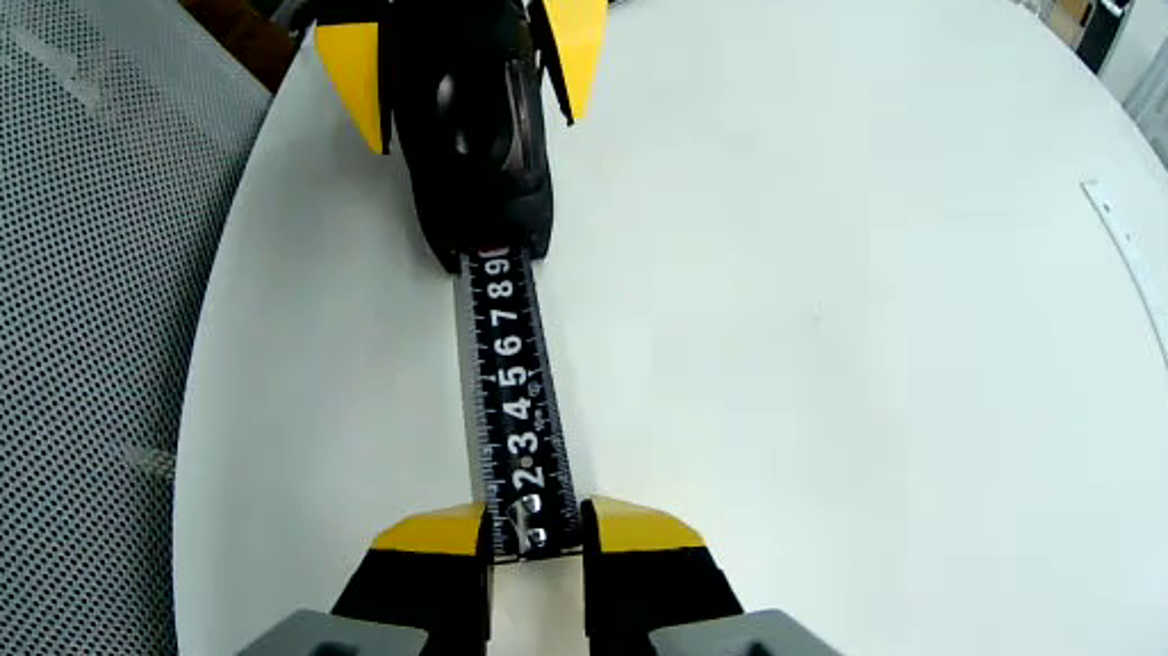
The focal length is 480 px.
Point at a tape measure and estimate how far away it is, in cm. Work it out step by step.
Pixel: (522, 470)
Edge pixels: (468, 413), (553, 396)
Size in pixels = √((553 - 468)² + (413 - 396)²) = 87 px
Real size ≈ 2.3 cm
Distance from the camera = focal length · real size / size in pixels = 480 · 2.3 / 87 = 12.7 cm
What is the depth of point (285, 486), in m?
0.133
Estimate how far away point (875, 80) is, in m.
0.229
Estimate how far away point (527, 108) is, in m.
0.130
